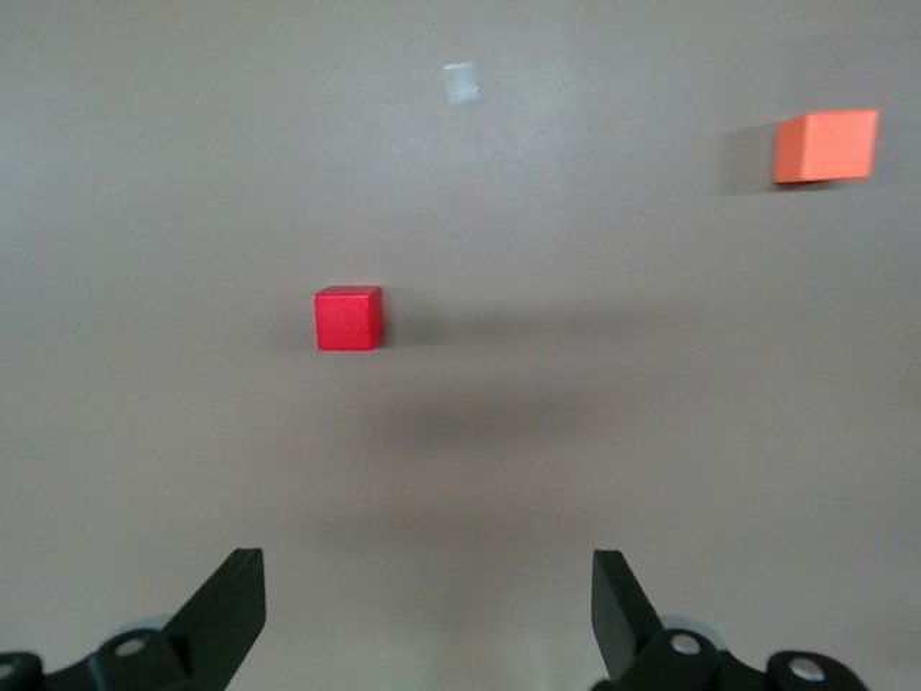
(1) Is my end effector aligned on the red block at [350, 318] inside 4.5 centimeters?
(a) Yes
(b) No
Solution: (b)
